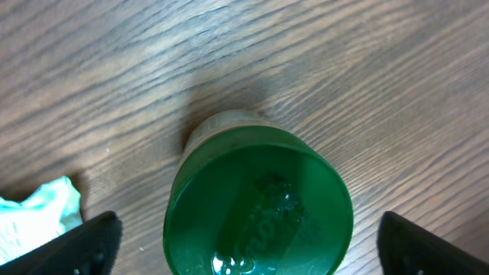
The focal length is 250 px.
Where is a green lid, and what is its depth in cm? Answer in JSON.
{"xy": [258, 218], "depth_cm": 8.4}
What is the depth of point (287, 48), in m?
0.15
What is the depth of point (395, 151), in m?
0.18
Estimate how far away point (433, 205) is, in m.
0.20
